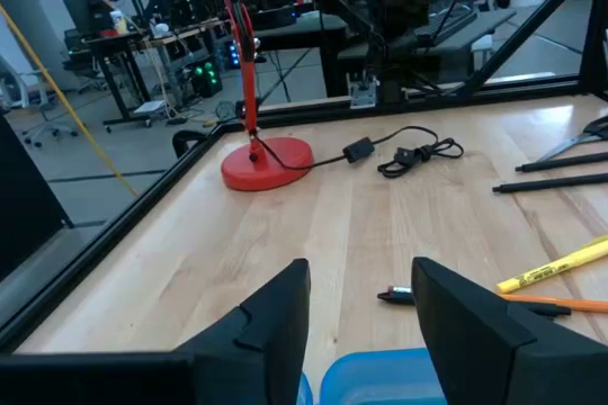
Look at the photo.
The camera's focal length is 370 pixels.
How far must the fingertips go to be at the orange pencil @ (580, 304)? 263 mm
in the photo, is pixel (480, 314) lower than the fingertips yes
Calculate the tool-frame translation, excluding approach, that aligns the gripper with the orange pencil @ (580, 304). right 190 mm / down 113 mm
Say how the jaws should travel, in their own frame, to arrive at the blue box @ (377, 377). right 26 mm / down 139 mm / forward 96 mm
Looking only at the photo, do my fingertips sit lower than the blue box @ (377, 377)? no
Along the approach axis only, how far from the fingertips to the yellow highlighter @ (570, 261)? 183 mm
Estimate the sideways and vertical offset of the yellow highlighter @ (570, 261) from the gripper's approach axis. right 203 mm / down 97 mm
